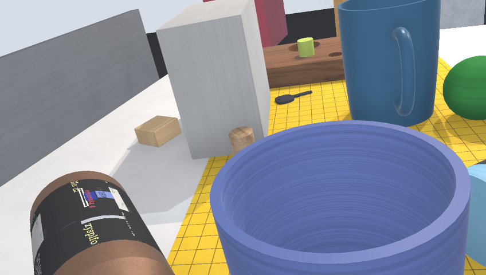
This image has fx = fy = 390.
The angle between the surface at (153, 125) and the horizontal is 0°.
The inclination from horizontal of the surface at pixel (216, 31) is 90°.
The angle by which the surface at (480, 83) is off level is 62°.
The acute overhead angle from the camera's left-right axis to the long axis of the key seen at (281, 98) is 15°.
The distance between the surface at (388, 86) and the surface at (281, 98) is 16.0 cm.
